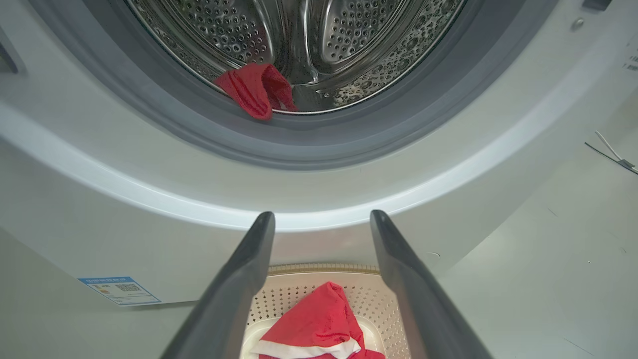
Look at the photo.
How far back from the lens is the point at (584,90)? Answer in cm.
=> 18.6 cm
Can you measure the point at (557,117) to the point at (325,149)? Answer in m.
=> 0.205 m
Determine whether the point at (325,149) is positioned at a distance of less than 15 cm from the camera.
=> no
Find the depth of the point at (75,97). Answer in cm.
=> 15.4 cm
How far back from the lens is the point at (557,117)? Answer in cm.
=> 20.4 cm
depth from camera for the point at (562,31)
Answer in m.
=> 0.161 m
